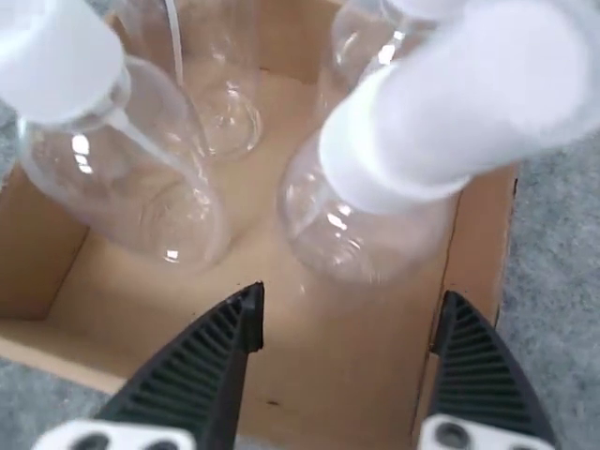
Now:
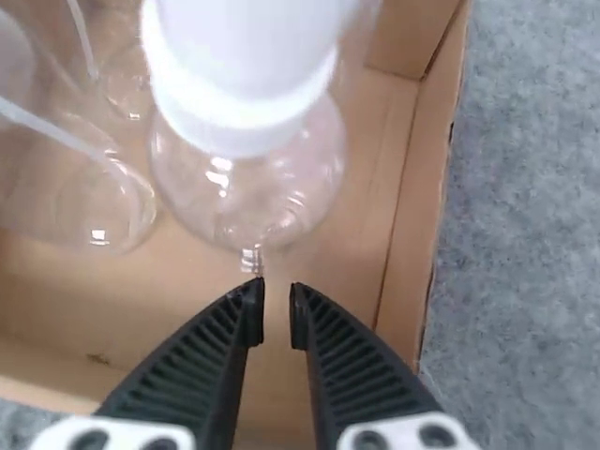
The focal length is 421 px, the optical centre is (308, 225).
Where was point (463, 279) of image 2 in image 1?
[510, 319]
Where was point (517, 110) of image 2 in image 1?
[561, 164]
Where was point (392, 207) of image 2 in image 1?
[445, 247]
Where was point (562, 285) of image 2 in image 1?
out of view
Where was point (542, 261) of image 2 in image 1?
[583, 306]
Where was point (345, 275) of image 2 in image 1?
[401, 306]
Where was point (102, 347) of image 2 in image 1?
hidden
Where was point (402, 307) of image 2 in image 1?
hidden
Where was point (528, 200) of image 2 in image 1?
[570, 248]
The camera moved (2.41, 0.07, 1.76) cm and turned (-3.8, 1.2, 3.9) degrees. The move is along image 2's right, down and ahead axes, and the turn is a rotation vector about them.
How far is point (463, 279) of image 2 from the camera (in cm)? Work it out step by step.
Same point in image 1: (510, 319)
Lens distortion: small
Without the rotation = (510, 319) rotated by (3.8, -1.2, -3.9) degrees = (502, 276)
Parallax in x = 502 - 463 = 39 px
Pixels from centre = 502 - 308 = 194 px
Depth = (focal length * move right - pixels from centre * move ahead) / parallax = (421 * 2.41 - 194 * 1.76) / 39 = (1014.61 - 341.44) / 39 = 673.17 / 39 = 17.3 cm
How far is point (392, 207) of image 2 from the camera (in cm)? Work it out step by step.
Same point in image 1: (445, 247)
Lens distortion: small
Without the rotation = (445, 247) rotated by (3.8, -1.2, -3.9) degrees = (435, 210)
Parallax in x = 435 - 392 = 43 px
Pixels from centre = 435 - 308 = 127 px
Depth = (focal length * move right - pixels from centre * move ahead) / parallax = (421 * 2.41 - 127 * 1.76) / 43 = (1014.61 - 223.52) / 43 = 791.09 / 43 = 18.4 cm
